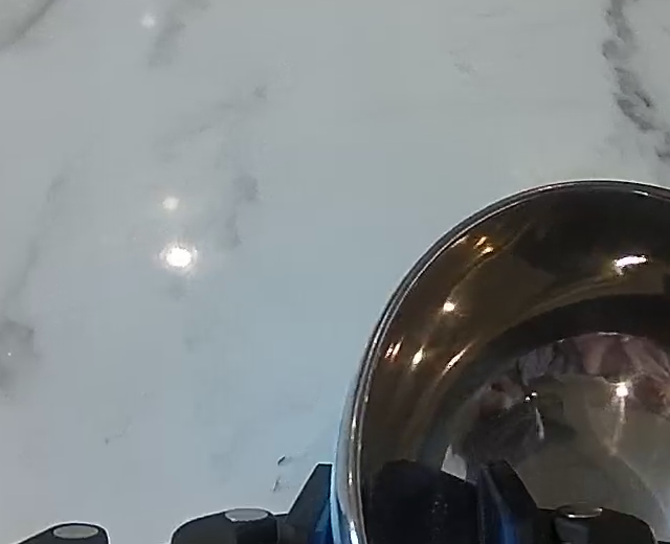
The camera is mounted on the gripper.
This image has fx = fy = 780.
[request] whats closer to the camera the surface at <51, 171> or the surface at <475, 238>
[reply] Pretty sure it's the surface at <475, 238>.
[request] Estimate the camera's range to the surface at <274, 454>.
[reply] It's about 18.3 cm away.
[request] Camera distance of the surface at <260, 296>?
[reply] Roughly 20.6 cm from the viewpoint.
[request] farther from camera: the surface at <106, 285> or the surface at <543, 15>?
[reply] Farther: the surface at <543, 15>
